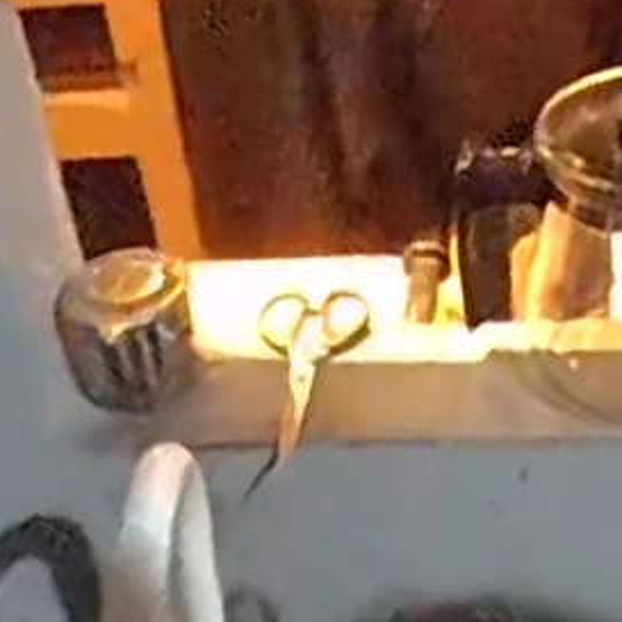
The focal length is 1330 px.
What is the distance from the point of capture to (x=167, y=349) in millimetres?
741

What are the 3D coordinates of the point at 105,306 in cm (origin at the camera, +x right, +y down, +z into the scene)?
(-10.9, -0.2, 71.7)

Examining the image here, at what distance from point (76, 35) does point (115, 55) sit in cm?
12.2

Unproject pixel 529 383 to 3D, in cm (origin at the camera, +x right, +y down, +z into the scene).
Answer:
(11.9, 4.0, 71.7)

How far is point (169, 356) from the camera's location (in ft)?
2.436

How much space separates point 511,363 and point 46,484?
0.259 meters

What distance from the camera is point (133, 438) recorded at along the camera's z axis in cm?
72.8

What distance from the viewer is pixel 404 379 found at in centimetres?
74.5

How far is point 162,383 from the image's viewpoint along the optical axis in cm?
74.0

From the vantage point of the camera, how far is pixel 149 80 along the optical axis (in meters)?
1.998

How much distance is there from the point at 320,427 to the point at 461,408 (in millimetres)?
77

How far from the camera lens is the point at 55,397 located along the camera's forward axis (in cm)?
70.8

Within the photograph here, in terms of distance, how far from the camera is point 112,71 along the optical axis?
207.1 cm

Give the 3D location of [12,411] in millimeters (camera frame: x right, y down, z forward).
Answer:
(-154, 52, 701)

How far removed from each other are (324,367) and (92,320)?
0.132 m

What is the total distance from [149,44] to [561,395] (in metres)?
1.388

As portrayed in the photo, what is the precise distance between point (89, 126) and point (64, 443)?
1449 mm

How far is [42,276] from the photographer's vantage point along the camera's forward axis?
0.731 metres
